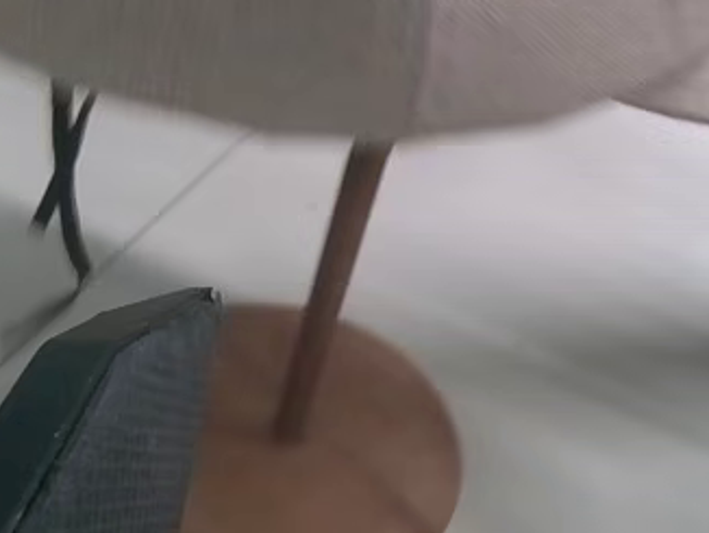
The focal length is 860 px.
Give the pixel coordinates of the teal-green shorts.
I don't see any teal-green shorts in this image.

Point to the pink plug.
I can't spot any pink plug.

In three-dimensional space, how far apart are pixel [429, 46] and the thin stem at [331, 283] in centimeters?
Around 14.0 centimeters

